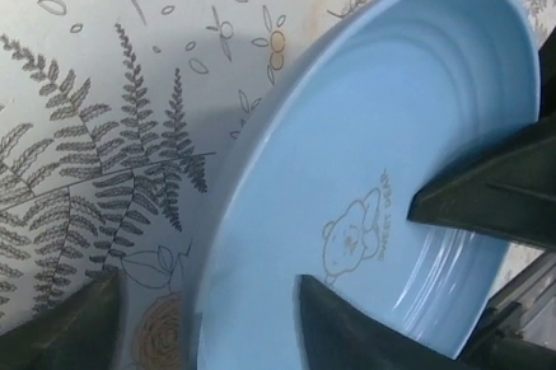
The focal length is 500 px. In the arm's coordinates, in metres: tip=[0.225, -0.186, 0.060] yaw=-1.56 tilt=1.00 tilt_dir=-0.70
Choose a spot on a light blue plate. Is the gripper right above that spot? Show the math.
Light blue plate: pixel (424, 78)
Where the gripper would land: (121, 257)
Error right in the picture: about 0.092 m
Error up in the picture: about 0.064 m
Picture right, in the arm's axes = (cos(yaw), sin(yaw)) = (cos(-1.56), sin(-1.56)) = (0.011, -1.000)
Picture up, in the arm's axes = (-sin(yaw), cos(yaw)) = (1.000, 0.011)
Move = error right * picture right + error up * picture up = 0.092 * (0.011, -1.000) + 0.064 * (1.000, 0.011) = (0.065, -0.091) m
Goal = tip + move = (0.225, -0.186) + (0.065, -0.091) = (0.290, -0.277) m
Distance to move = sqrt(0.065^2 + (-0.091)^2) = 0.112 m
Lined up (within 0.02 m)? 0.112 >= 0.02, so no
